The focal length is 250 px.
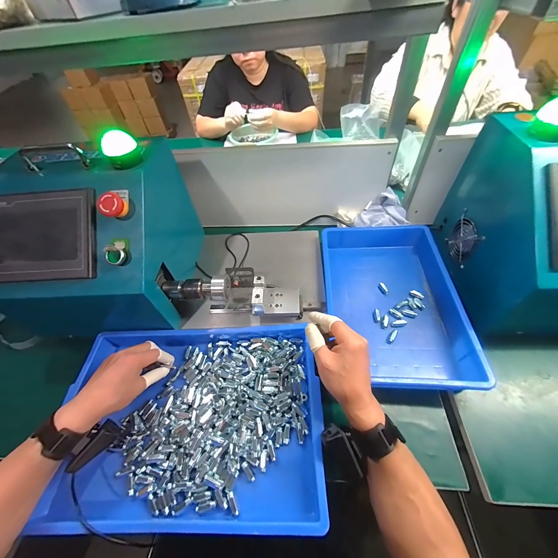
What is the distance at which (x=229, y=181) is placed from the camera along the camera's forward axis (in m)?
0.671

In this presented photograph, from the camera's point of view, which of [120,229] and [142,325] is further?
[142,325]

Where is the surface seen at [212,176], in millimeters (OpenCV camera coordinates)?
(-168, -259, 646)

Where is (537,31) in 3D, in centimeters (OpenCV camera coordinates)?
(165.5, -158.8, 163.1)

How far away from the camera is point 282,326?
19.74 inches

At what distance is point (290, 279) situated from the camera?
23.43 inches

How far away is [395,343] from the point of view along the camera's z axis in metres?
0.493

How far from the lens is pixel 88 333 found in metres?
0.539

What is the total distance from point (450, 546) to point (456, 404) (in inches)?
7.63

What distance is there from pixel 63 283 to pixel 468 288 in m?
0.737

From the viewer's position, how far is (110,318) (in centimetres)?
52.0

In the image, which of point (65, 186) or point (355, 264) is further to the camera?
point (355, 264)

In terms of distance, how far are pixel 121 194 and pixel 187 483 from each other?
456mm

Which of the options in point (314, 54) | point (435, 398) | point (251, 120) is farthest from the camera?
point (314, 54)

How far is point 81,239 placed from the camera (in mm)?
409

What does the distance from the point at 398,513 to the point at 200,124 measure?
52.01 inches

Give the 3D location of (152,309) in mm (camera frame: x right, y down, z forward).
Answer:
(-231, 55, 466)

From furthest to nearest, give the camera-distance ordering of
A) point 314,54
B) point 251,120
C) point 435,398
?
point 314,54 > point 251,120 > point 435,398

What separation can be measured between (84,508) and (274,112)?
112.0 cm

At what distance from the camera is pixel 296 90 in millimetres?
1081

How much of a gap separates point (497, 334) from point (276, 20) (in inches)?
24.13

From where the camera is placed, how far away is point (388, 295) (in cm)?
55.3

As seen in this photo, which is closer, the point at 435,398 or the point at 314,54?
the point at 435,398
